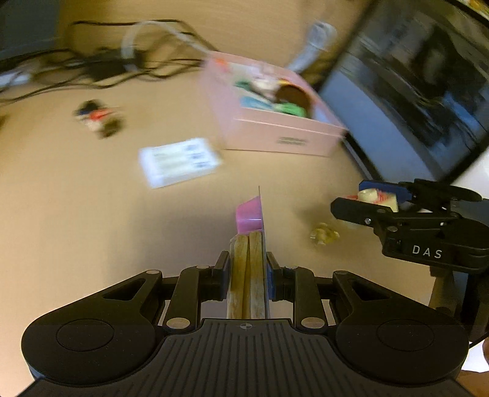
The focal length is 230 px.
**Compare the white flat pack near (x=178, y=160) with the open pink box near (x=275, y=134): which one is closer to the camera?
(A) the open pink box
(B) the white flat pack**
(B) the white flat pack

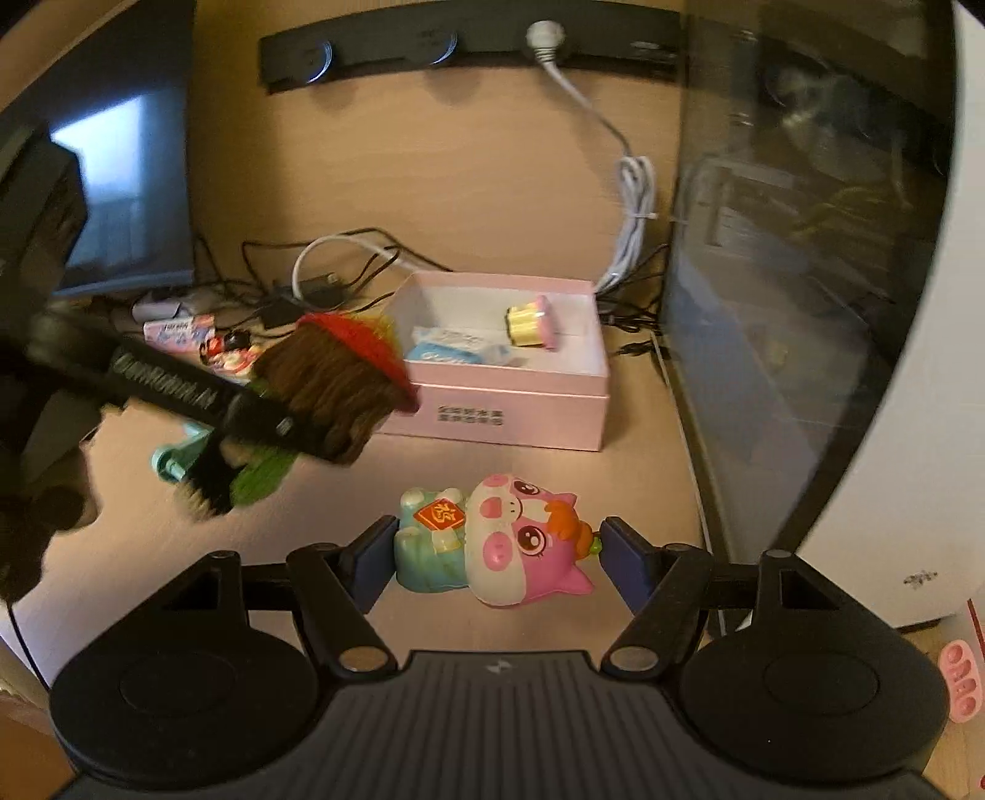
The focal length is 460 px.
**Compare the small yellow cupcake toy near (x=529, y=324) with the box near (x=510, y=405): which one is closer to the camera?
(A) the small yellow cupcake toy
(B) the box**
(B) the box

